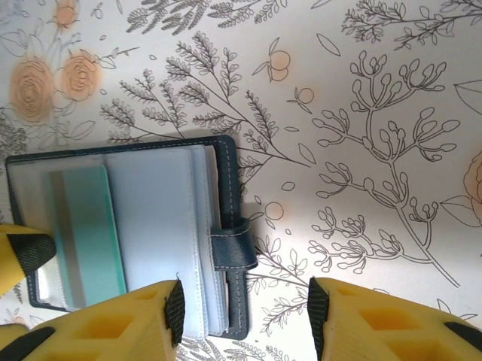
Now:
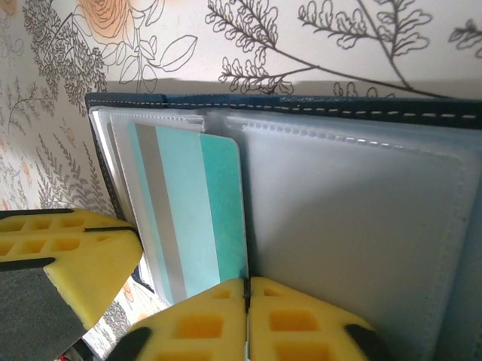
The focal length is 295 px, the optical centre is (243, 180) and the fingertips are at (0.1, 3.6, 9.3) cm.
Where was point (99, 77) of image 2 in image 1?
[20, 146]
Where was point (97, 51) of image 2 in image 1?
[22, 130]
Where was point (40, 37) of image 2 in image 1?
out of view
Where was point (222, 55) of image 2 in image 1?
[108, 130]
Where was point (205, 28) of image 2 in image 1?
[99, 118]
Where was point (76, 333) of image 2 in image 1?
out of view
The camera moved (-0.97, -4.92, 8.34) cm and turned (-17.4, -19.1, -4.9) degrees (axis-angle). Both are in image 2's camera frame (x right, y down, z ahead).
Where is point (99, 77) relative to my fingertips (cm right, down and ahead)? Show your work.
In image 1: (20, 146)
Lens distortion: small
Corrected for the turn = (20, 146) rotated by (17.4, 19.1, 4.9) degrees = (143, 49)
Shift in x = 143 − 99 = 44 px
Pixels from centre = 143 − 243 = -100 px
Depth = (focal length × move right − pixels from centre × move ahead) / shift = (295 × (-0.97) − (-100) × 8.34) / 44 = (-286.15 − (-834)) / 44 = 547.85 / 44 = 12.5 cm
Right of the camera = (x − centre x) × depth / focal length = (99 − 243) × 12.5 / 295 = -6.1 cm
Down from the camera = (y − centre y) × depth / focal length = (77 − 180) × 12.5 / 295 = -4.4 cm
From the fingertips = (right, down, depth) − fingertips = (-6.1, -4.4, 12.5) − (0.1, 3.6, 9.3) = (-6.2, -8.0, 3.2) cm
Between the fingers? no
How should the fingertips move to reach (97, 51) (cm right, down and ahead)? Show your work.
In image 1: (22, 130)
Lens distortion: small
Corrected for the turn = (22, 130) rotated by (17.4, 19.1, 4.9) degrees = (143, 33)
Shift in x = 143 − 97 = 46 px
Pixels from centre = 143 − 243 = -100 px
Depth = (focal length × move right − pixels from centre × move ahead) / shift = (295 × (-0.97) − (-100) × 8.34) / 46 = (-286.15 − (-834)) / 46 = 547.85 / 46 = 11.9 cm
Right of the camera = (x − centre x) × depth / focal length = (97 − 243) × 11.9 / 295 = -5.9 cm
Down from the camera = (y − centre y) × depth / focal length = (51 − 180) × 11.9 / 295 = -5.2 cm
From the fingertips = (right, down, depth) − fingertips = (-5.9, -5.2, 11.9) − (0.1, 3.6, 9.3) = (-6.0, -8.8, 2.6) cm
Between the fingers? no
